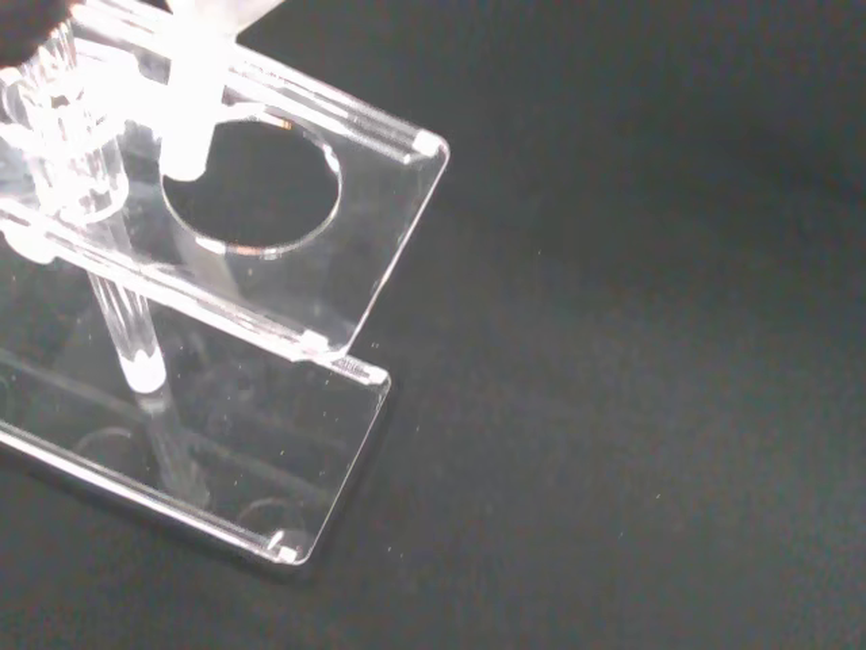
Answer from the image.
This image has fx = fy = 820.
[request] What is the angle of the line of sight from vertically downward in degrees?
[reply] 30 deg.
